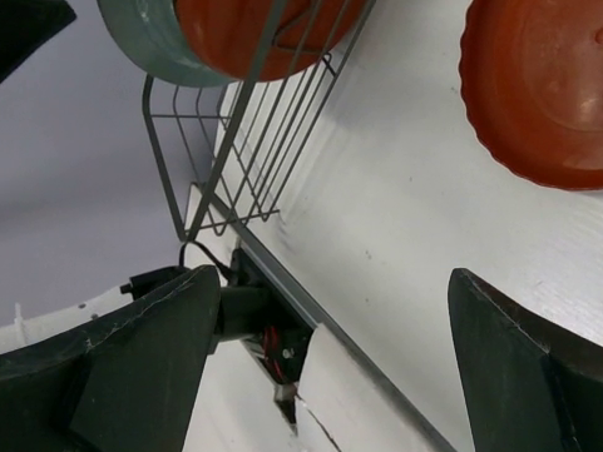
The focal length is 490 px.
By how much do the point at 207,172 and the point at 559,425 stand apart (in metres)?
0.768

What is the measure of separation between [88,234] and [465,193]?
61.0 cm

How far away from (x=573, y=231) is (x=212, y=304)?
219 mm

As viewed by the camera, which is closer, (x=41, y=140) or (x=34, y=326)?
(x=34, y=326)

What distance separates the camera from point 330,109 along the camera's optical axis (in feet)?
1.573

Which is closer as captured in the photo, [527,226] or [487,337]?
[487,337]

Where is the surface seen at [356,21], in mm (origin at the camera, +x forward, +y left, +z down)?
(435, -50, -184)

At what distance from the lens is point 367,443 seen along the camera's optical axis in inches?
16.93

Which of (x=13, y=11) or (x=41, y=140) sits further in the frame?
(x=41, y=140)

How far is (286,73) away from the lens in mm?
421

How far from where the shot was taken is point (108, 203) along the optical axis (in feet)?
2.492

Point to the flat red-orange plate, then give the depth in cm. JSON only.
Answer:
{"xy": [602, 41], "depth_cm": 24.9}

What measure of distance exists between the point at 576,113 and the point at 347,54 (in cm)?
23.2

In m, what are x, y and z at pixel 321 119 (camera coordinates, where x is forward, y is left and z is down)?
(0.493, -0.021, -0.107)

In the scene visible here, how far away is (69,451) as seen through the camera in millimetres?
76

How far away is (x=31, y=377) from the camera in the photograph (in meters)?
0.070

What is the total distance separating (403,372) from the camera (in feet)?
1.301

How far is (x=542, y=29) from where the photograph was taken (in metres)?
0.280
